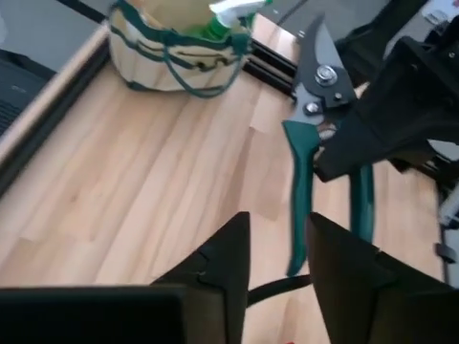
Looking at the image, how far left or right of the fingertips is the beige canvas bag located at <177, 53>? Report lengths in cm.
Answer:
10.6cm to the left.
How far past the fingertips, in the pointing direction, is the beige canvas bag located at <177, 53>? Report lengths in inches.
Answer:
~12.9in.
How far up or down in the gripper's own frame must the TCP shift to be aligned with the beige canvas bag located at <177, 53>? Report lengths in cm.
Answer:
6.7cm up.
